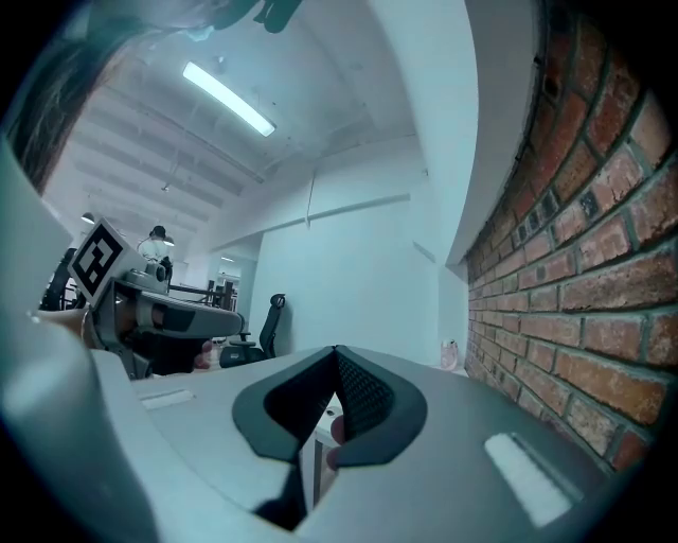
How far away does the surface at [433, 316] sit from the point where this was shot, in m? approx. 1.063 meters
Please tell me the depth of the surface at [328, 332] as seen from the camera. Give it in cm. approx. 149.2 centimeters
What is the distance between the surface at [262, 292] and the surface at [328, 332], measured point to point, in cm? approx. 128.2 centimeters
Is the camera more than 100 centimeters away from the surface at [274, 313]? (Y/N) Y
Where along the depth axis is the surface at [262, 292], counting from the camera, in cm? approx. 220.5 centimeters
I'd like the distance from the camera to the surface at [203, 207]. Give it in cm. approx. 414.1 centimeters
